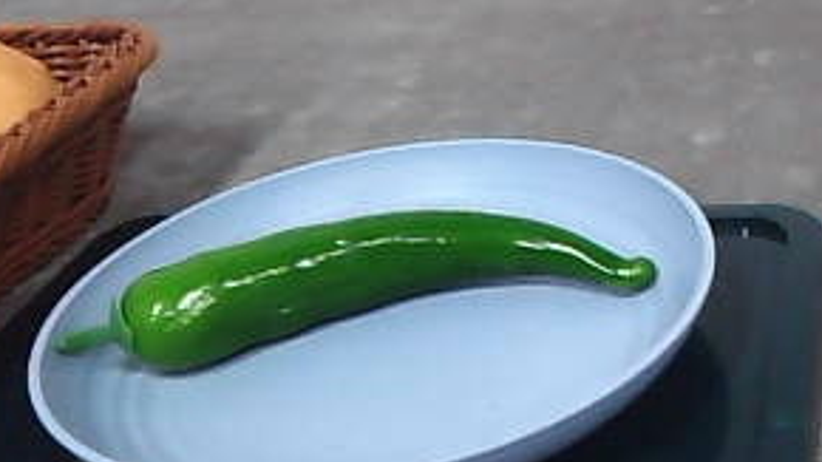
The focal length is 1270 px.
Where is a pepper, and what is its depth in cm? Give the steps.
Pixel: (245, 296)
Endpoints: (108, 321), (585, 238)
Size in the image = √((585 − 108)² + (321 − 238)²) = 484 px
Physical size ≈ 14.5 cm
Depth = focal length × physical size ÷ size in the image = 1270 × 14.5 ÷ 484 = 38.0 cm
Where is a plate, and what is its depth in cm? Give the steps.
Pixel: (420, 401)
Endpoints: (35, 409), (712, 253)
Size in the image = √((712 − 35)² + (409 − 253)²) = 695 px
Physical size ≈ 18.8 cm
Depth = focal length × physical size ÷ size in the image = 1270 × 18.8 ÷ 695 = 34.4 cm
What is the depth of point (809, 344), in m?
0.362
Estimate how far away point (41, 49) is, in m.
0.518
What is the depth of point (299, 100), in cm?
58.6
